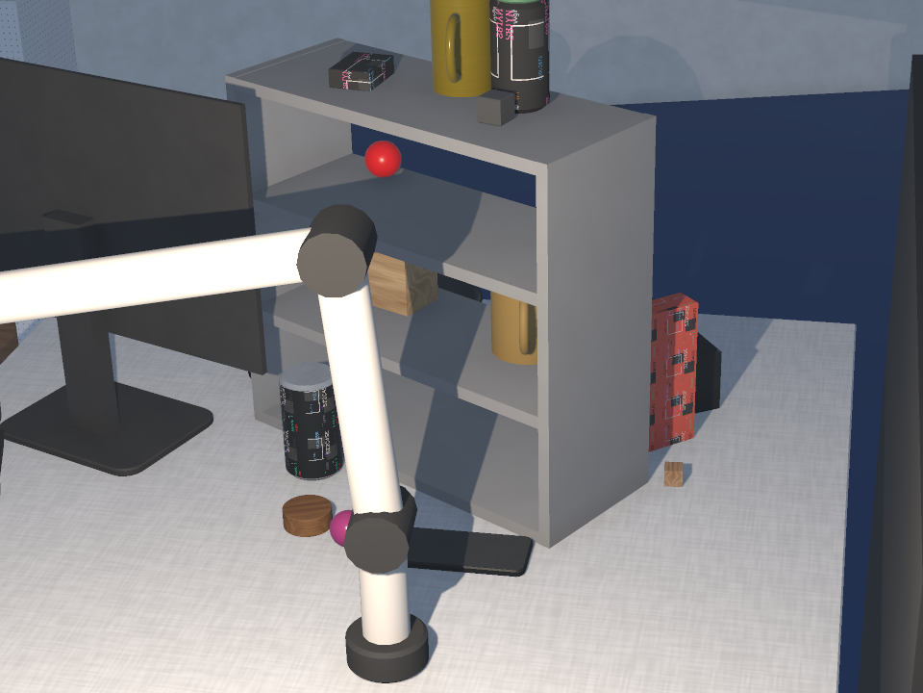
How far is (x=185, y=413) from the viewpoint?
2.211m

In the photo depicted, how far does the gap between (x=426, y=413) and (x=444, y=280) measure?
0.310m

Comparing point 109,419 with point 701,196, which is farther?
point 701,196

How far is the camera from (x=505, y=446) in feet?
6.923

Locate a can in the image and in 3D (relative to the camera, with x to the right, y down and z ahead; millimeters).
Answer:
[310,422], at (-169, 84, 2040)

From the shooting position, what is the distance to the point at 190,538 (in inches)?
77.75

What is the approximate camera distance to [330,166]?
7.073ft

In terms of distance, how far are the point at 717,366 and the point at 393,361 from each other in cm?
42.0

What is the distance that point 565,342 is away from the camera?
6.081 ft

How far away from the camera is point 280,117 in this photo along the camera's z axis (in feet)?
6.842

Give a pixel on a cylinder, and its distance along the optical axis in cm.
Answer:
(307, 515), 197.0 cm

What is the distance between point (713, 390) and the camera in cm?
219.3

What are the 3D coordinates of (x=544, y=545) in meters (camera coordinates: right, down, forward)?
(0.089, 0.211, 1.941)

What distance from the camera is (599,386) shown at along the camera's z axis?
6.312 ft

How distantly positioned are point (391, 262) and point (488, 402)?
0.252 metres

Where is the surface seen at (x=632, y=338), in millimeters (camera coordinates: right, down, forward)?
(182, -9, 1946)

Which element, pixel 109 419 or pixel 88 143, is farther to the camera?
pixel 109 419

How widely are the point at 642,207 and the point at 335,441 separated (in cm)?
45.2
